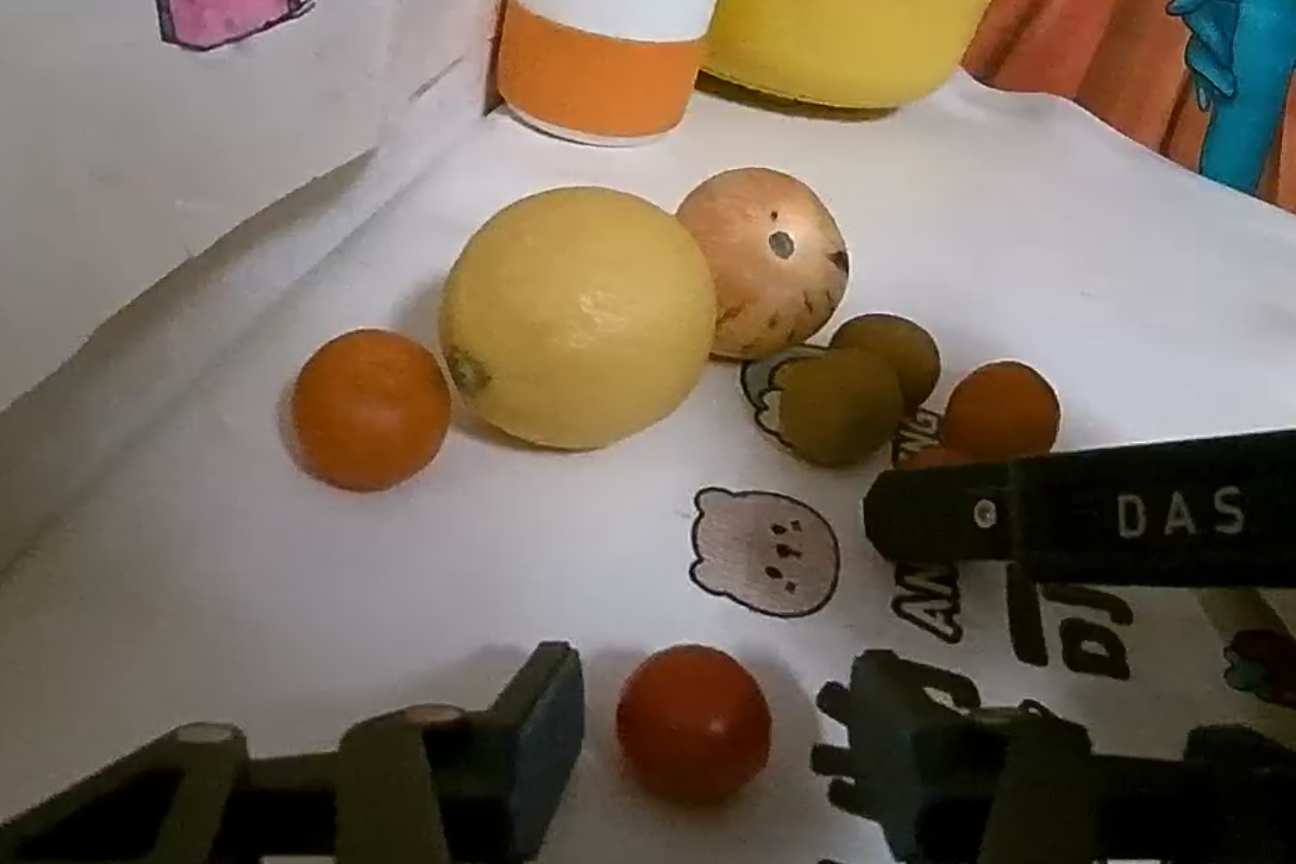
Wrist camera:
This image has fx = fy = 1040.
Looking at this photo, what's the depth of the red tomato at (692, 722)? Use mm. ~155 mm
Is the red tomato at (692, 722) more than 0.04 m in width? no
